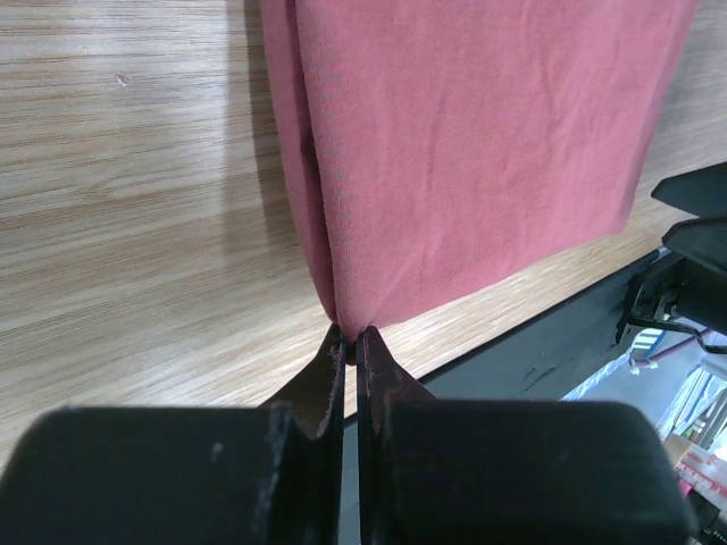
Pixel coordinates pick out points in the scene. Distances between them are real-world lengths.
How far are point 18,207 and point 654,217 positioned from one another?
1.263ft

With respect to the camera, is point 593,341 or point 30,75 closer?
point 30,75

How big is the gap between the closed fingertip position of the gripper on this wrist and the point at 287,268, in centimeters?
3.2

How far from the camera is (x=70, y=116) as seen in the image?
10.1cm

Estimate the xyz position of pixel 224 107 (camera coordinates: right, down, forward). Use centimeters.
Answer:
(-3.8, -4.5, 12.0)

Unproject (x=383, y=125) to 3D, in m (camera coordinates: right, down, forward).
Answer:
(0.006, -0.048, 0.144)

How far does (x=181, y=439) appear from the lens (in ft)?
0.104

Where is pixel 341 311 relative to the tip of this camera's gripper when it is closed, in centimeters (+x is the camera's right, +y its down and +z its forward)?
(-0.4, -0.6, 0.0)

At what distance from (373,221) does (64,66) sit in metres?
0.093

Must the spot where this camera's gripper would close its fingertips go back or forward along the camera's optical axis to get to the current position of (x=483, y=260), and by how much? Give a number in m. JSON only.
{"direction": "forward", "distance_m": 0.051}

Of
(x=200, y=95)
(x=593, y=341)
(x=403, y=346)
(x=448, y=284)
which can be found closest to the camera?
(x=200, y=95)

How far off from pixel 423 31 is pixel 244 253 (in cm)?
9.1

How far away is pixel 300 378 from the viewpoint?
0.094 meters

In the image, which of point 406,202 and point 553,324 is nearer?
point 406,202

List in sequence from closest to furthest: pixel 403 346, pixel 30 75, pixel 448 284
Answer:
pixel 30 75
pixel 448 284
pixel 403 346

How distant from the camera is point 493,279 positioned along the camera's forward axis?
213mm

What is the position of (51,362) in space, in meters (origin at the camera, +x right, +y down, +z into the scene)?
(-0.086, 0.024, 0.122)

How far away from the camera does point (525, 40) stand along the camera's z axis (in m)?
0.168

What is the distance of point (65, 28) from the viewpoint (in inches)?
3.71

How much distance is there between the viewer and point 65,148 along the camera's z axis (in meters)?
0.103

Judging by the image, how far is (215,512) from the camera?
0.029 metres

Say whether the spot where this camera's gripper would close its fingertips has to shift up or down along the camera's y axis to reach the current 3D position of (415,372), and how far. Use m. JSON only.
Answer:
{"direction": "down", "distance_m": 0.033}

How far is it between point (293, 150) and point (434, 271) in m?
0.079

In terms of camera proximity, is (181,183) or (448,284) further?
(448,284)

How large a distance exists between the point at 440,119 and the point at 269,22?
68mm

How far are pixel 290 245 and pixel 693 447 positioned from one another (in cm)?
94.8

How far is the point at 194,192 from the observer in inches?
4.94
